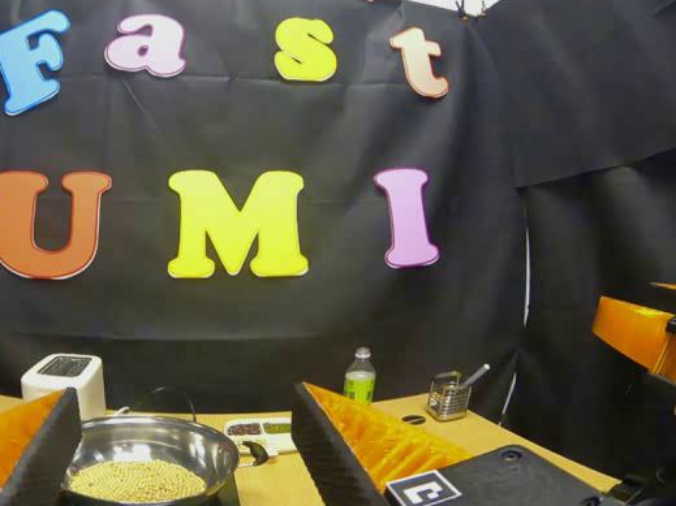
(1) Measured from the camera, is the steel pot near column 153, row 458 farther than the small utensil holder near column 447, row 396? Return JSON.
Solution: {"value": false}
(2) Is the green bottle near column 360, row 376 at a shallower depth than the surface at column 416, row 22? Return JSON.
Solution: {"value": true}
(3) Which of the surface at column 370, row 172 or the surface at column 130, row 363 is the shorter distance from the camera? Return JSON.
Solution: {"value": "surface at column 130, row 363"}
(4) What distance separates the divided snack dish near column 262, row 429 from the camera? Answer in cm. Return JSON.
Solution: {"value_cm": 75.3}
(5) Does the surface at column 111, row 371 appear deeper in the image than the surface at column 486, row 376? Return JSON.
Solution: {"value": false}
(6) Judge whether the surface at column 11, row 29 lies more than 200 centimetres away from the camera. Return JSON.
Solution: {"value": false}
